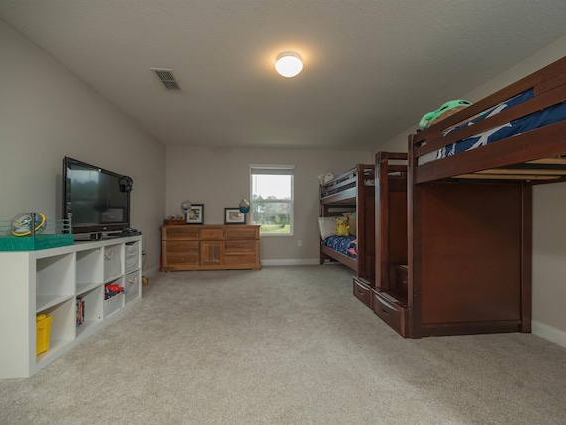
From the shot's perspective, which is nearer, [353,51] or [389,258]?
[353,51]

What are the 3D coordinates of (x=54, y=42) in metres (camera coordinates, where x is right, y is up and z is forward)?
(-1.64, 1.22, 2.10)

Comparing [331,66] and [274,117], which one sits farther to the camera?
[274,117]

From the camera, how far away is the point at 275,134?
4.31 m

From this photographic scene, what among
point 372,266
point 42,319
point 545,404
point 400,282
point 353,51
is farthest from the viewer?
point 372,266

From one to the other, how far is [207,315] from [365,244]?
5.95ft

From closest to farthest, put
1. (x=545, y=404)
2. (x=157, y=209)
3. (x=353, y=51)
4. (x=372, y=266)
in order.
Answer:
(x=545, y=404) < (x=353, y=51) < (x=372, y=266) < (x=157, y=209)

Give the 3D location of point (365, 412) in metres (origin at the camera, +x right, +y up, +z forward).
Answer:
(0.37, -0.90, 1.26)

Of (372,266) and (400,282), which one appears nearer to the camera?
(400,282)

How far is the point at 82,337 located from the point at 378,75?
3.14 metres

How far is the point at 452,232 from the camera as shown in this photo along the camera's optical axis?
2.11m

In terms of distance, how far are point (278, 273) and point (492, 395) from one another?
10.8 ft

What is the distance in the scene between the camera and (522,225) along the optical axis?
2.14 metres

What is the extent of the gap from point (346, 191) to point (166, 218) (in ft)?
10.6

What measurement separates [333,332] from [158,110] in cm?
308

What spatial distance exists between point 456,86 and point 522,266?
173 centimetres

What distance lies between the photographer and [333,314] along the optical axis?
8.46 ft

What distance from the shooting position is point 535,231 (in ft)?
6.97

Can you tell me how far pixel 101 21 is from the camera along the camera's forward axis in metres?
1.85

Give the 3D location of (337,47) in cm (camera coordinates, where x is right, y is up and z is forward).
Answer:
(40, 122, 207)

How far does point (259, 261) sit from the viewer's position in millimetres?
4777

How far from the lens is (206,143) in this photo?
193 inches

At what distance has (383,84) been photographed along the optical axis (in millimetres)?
2649
